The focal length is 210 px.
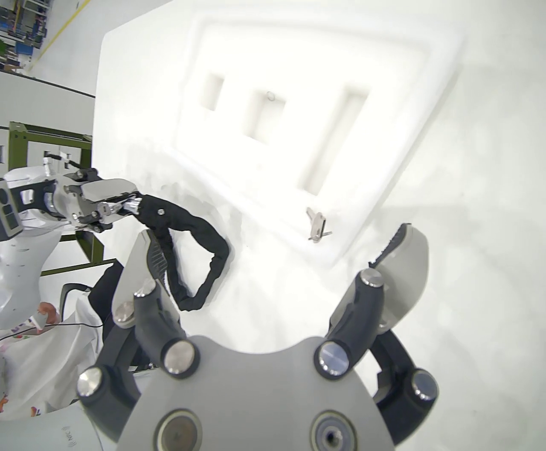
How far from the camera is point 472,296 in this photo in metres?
0.156

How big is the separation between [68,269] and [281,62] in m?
1.427

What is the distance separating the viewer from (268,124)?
0.746ft

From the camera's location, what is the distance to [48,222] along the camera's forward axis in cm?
31.8

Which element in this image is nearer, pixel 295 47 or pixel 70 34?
pixel 295 47

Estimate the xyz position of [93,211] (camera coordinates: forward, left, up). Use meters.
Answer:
(0.266, 0.222, 0.013)

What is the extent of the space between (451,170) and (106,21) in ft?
11.673

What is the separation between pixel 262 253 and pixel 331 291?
10.0 cm

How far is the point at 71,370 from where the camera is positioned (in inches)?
25.83

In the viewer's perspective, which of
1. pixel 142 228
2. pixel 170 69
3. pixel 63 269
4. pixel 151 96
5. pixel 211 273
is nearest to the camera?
pixel 211 273

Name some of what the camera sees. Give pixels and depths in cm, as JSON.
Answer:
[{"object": "small silver key", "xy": [317, 224], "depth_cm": 15.6}, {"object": "foam tray", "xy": [384, 84], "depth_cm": 14.8}]

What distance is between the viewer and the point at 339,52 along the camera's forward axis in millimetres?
165

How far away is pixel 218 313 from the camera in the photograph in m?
0.344

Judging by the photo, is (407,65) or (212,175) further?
(212,175)

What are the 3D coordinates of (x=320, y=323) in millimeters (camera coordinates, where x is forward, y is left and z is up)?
(241, -69, -123)

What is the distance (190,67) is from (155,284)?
310 millimetres

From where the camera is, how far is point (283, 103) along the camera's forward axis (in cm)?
21.4

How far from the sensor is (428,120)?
15.8cm
